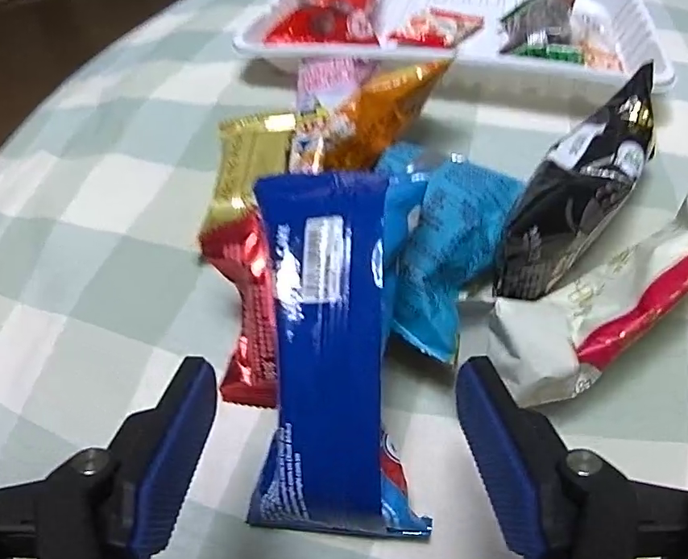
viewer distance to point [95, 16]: 1.830 m
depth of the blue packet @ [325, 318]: 0.133 m
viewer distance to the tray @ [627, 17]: 0.277 m
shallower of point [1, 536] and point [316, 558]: point [1, 536]
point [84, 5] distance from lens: 1.993 m
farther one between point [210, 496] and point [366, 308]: point [210, 496]
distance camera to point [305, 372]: 0.132 m
